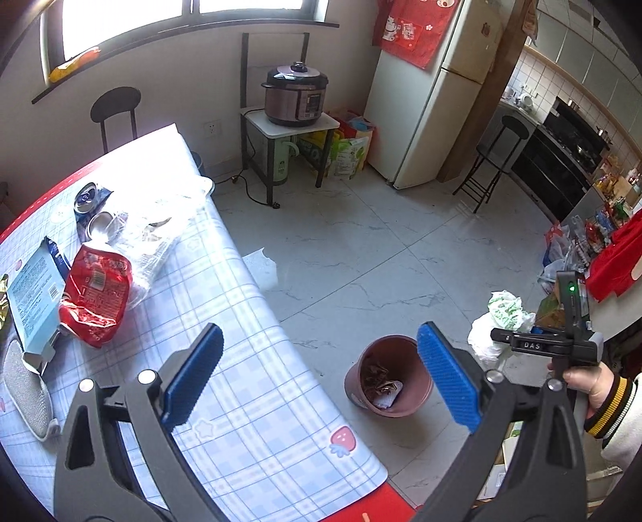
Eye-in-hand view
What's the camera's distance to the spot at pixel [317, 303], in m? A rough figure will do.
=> I'd say 1.02 metres.
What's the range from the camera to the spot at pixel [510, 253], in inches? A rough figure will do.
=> The spot at pixel [510, 253] sits about 56 inches away.
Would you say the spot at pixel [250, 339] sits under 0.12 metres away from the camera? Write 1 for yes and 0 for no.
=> 0
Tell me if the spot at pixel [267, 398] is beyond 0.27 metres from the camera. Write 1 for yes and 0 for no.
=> 0
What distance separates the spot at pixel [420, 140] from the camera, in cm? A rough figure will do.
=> I'd say 119 centimetres.
